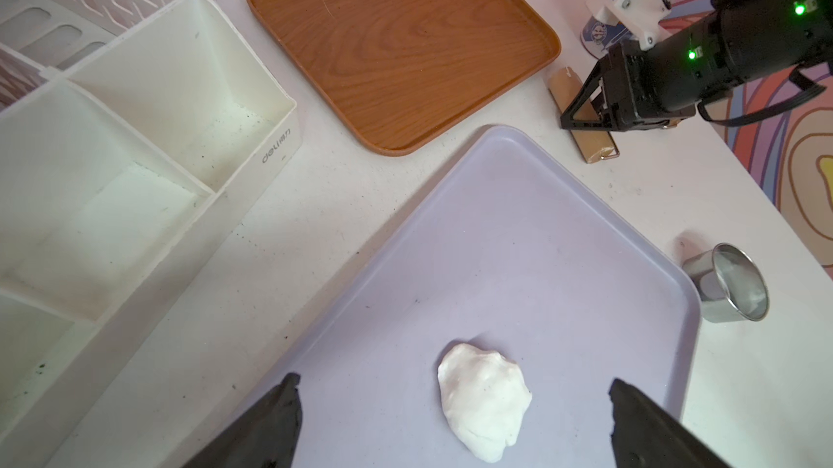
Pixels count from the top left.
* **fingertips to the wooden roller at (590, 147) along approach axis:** 29.0 cm.
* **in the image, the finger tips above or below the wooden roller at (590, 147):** Below.
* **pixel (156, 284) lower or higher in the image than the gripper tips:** Higher.
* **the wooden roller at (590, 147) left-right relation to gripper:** Right.
